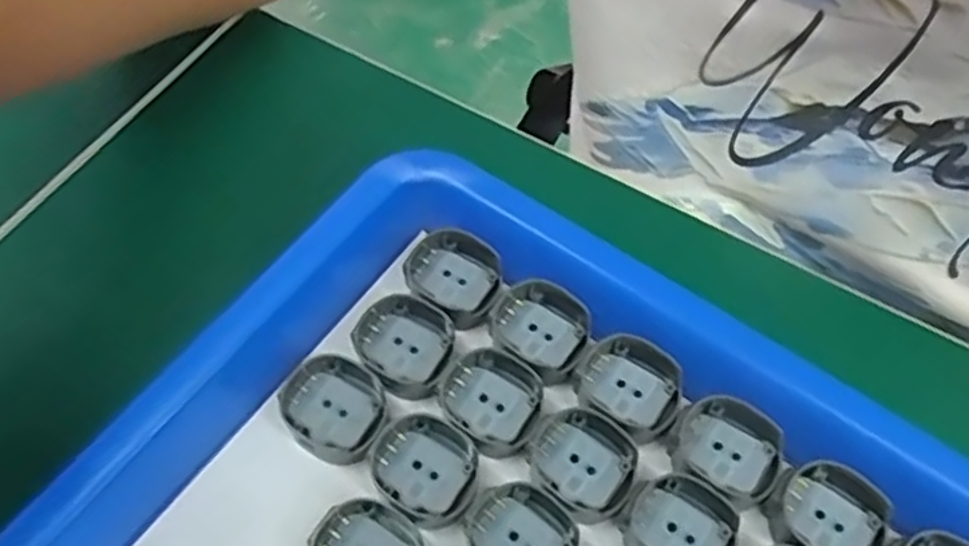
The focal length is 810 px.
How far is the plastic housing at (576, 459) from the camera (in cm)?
21.5
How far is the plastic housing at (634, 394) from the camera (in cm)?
22.4
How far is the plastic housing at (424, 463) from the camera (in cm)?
21.2
